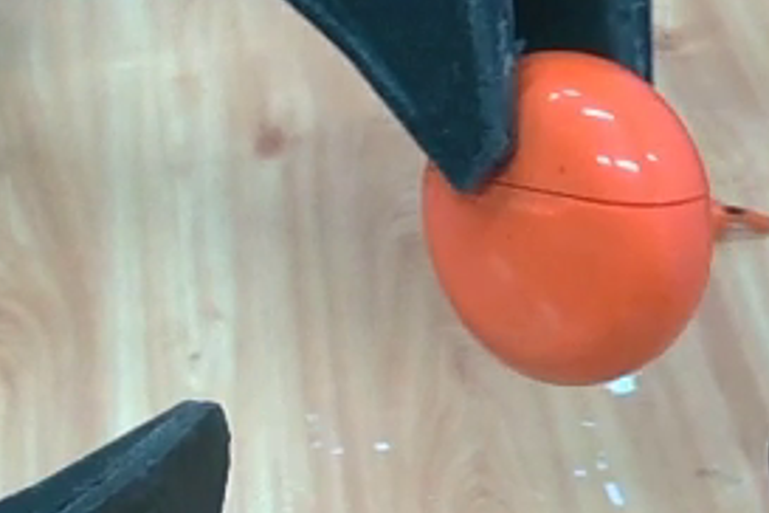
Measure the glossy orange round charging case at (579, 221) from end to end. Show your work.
Actual span ≈ 4.5 cm
Edges: (476, 340), (675, 113)
Span in the image = √((675 − 476)² + (340 − 113)²) = 302 px
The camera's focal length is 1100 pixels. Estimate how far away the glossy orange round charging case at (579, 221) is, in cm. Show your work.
Distance = focal length × actual span ÷ span in the image = 1100 × 4.5 ÷ 302 = 16.4 cm
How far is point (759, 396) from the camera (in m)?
0.384
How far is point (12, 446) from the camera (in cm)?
36.0
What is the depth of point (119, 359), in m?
0.380
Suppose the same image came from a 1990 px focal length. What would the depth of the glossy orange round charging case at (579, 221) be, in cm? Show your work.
Distance = focal length × actual span ÷ span in the image = 1990 × 4.5 ÷ 302 = 29.7 cm
